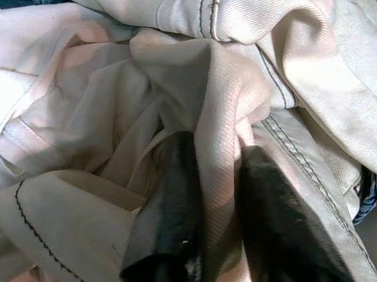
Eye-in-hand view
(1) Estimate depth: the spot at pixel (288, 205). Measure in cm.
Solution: Close to 6.1 centimeters.
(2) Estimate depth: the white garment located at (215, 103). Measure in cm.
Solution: Close to 7.7 centimeters.
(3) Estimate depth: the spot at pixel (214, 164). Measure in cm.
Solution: Close to 7.1 centimeters.
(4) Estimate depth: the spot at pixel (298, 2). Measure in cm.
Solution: Close to 9.7 centimeters.
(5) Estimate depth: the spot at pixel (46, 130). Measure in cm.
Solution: Close to 12.8 centimeters.
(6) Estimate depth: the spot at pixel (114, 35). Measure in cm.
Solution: Close to 14.7 centimeters.
